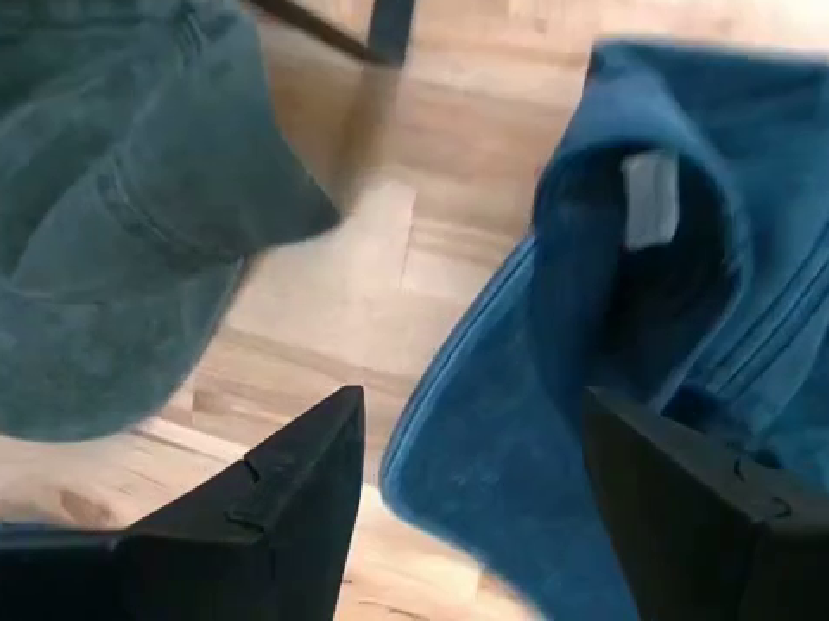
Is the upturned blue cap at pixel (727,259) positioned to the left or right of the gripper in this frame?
Right for the upturned blue cap at pixel (727,259).
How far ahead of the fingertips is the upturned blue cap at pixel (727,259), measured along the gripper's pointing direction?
Approximately 2.1 in.
